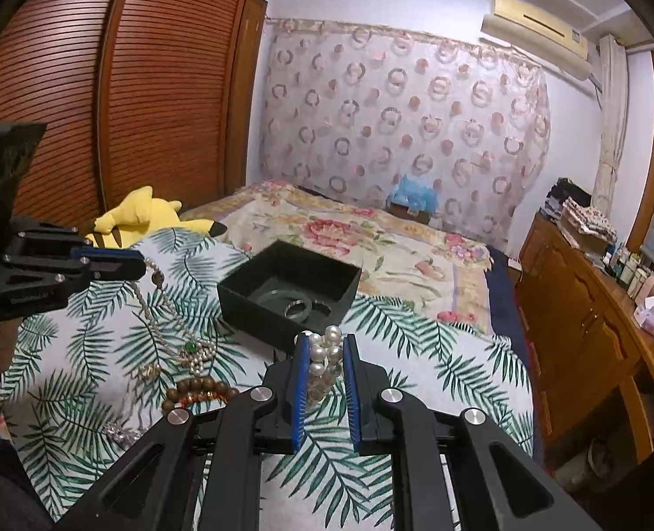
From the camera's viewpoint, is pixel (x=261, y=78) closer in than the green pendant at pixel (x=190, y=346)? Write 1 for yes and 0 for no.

0

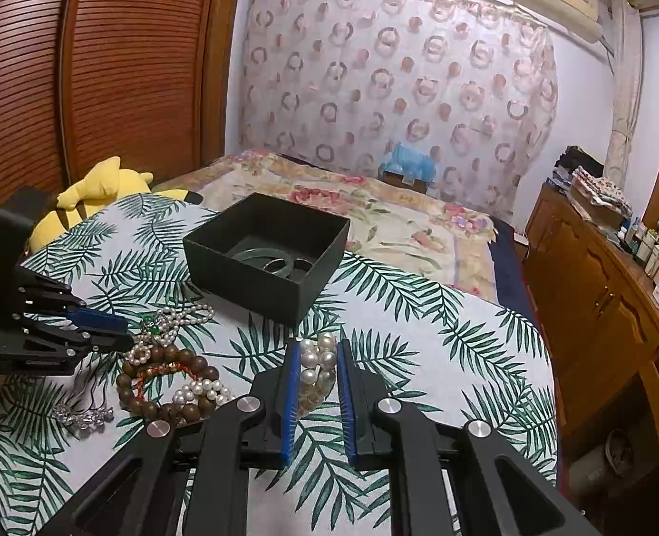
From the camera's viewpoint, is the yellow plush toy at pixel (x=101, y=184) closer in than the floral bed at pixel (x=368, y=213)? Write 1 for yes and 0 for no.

1

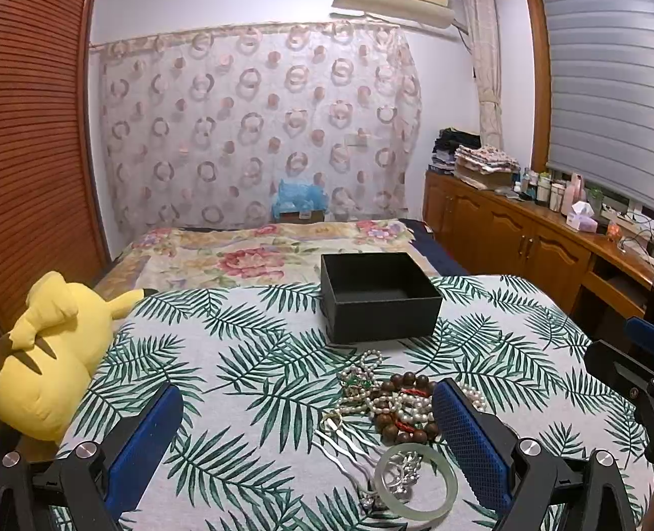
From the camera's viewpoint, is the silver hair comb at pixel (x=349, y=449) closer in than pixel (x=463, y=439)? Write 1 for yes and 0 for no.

0

